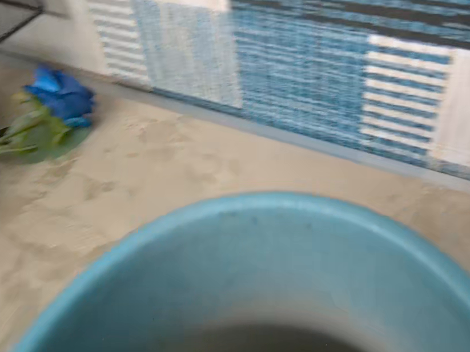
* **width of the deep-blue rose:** 3.8 centimetres.
